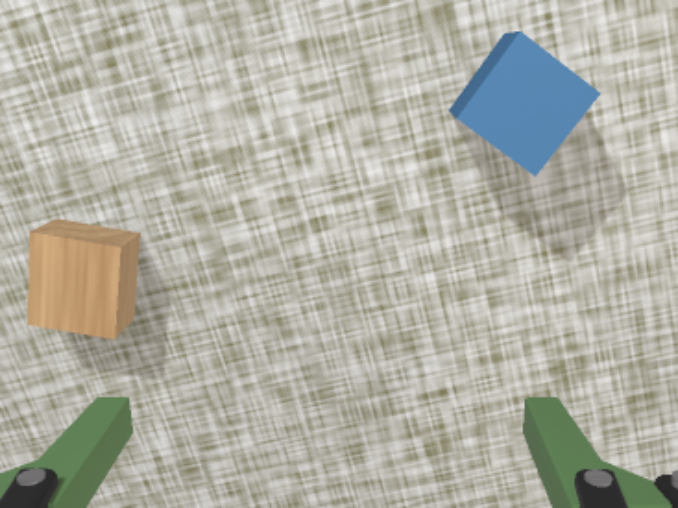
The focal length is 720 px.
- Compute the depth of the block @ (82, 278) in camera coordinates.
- 0.198 meters
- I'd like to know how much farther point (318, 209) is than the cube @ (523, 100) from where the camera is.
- 0.035 meters
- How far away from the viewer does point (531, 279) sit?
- 0.207 meters
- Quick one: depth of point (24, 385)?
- 0.226 meters
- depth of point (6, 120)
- 0.204 meters
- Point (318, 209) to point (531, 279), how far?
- 0.064 meters
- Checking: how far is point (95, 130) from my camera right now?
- 0.203 meters
